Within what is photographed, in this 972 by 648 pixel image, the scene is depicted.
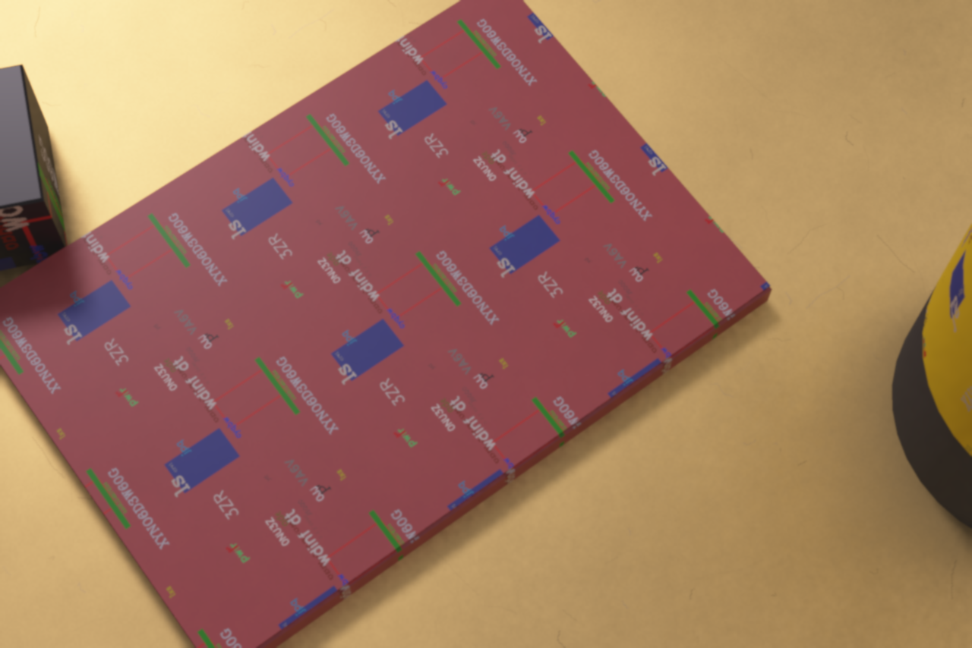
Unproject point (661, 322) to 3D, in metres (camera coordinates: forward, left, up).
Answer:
(0.550, -0.051, 0.001)

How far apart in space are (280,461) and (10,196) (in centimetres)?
10.5

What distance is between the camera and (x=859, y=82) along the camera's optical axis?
0.59 m

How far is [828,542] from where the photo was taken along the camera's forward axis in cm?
53.6

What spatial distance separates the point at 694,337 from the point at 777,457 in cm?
4.2

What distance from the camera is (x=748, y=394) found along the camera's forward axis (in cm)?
55.2

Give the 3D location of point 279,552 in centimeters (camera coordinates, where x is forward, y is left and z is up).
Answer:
(52.2, 5.7, -6.3)

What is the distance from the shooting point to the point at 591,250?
0.56m

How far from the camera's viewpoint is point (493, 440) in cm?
53.6

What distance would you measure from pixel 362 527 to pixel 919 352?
0.525 feet

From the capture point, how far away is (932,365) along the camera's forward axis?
1.659ft

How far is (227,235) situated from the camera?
0.56 metres

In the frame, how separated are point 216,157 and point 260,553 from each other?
0.12 meters

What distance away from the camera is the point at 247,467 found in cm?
53.2

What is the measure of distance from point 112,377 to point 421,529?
99mm

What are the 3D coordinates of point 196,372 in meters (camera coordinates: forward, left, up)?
(0.542, 0.082, -0.014)

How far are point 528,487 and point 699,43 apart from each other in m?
0.16

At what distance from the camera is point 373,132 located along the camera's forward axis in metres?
0.57
